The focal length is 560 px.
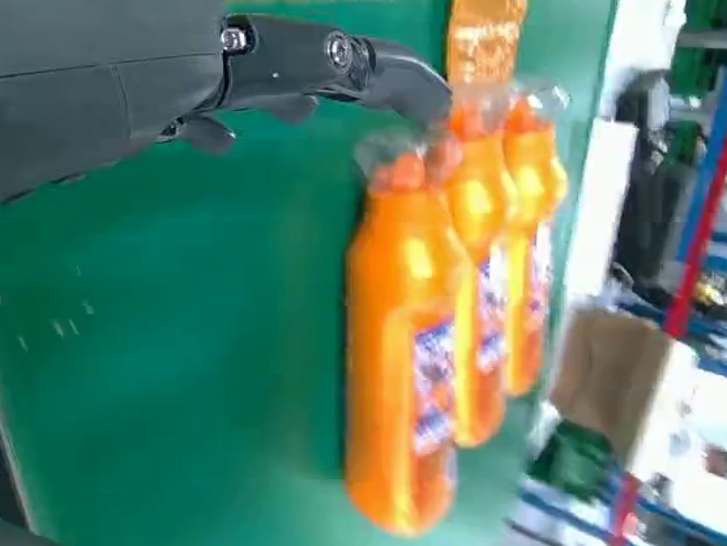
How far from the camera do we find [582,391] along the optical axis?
1094 millimetres

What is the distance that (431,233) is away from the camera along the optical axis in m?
0.36

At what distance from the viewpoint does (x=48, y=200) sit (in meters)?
0.20

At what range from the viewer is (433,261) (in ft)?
1.19

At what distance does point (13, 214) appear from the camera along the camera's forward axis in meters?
0.18

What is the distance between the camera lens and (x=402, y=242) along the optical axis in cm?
35.6

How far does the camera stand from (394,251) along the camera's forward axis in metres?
0.36

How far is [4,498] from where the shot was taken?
0.21m
